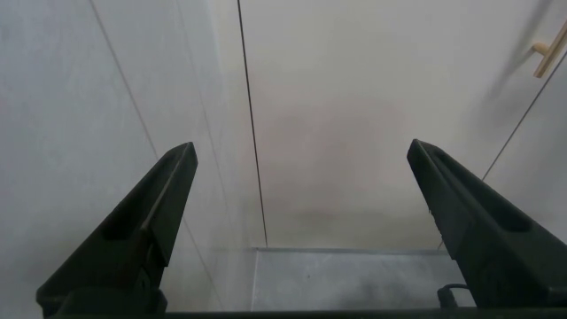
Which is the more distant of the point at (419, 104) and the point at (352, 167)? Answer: The point at (352, 167)
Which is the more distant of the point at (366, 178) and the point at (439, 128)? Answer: The point at (366, 178)
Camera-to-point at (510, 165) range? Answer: Around 463 mm
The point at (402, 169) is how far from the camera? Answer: Around 481 mm
